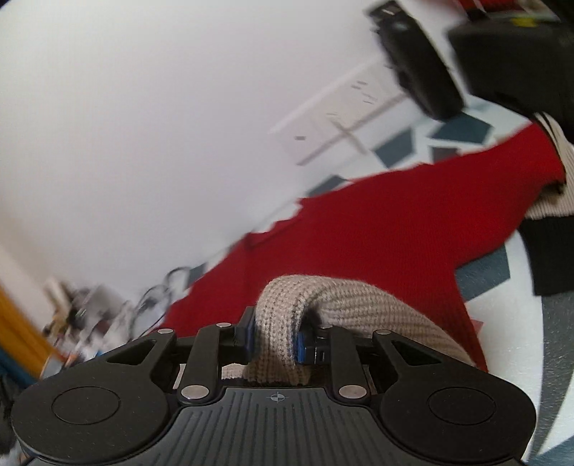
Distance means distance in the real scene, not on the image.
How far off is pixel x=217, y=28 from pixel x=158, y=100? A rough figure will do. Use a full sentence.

As the crow flies, pixel x=158, y=100 to pixel x=217, y=28 is 9 in.

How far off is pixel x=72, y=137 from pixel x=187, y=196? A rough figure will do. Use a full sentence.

As the crow flies, pixel x=187, y=196 to pixel x=72, y=137 is 17 in.

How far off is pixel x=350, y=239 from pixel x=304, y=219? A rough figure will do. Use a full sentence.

As the crow flies, pixel x=304, y=219 to pixel x=350, y=239 is 6 in.

